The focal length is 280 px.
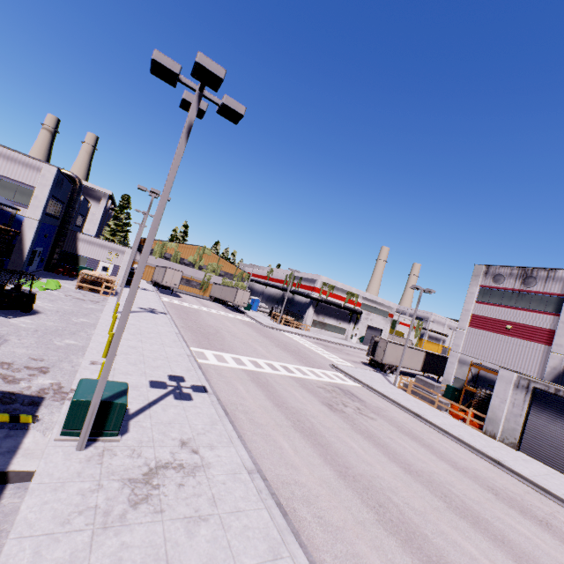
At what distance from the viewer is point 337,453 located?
1149 centimetres

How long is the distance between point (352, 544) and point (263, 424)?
5.51 metres

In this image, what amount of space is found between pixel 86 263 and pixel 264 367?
27221mm

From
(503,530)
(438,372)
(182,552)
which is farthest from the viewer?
(438,372)

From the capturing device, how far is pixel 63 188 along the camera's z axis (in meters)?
29.4

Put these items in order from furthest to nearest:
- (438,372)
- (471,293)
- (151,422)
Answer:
(438,372) > (471,293) > (151,422)

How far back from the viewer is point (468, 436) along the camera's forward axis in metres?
18.4

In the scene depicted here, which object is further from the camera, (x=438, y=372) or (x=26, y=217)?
(x=438, y=372)

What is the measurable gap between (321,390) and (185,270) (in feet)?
153

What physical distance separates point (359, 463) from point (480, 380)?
79.4 feet

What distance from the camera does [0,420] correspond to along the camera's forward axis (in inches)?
290

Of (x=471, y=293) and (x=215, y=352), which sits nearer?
(x=215, y=352)

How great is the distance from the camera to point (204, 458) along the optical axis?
8.20m

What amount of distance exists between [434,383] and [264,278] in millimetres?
54463

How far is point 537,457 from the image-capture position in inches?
706

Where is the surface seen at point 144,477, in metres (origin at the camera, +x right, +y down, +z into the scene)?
(-3.33, 4.75, 6.86)

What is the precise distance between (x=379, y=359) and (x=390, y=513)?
2690cm

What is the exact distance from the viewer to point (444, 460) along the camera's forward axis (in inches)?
556

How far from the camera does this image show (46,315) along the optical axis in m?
16.8

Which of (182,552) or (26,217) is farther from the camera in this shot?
(26,217)

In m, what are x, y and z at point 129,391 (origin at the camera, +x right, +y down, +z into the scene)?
(-5.75, 4.15, 10.67)

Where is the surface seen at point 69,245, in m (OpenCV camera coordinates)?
(-24.76, -4.26, 32.81)

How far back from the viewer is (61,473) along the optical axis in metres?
6.23
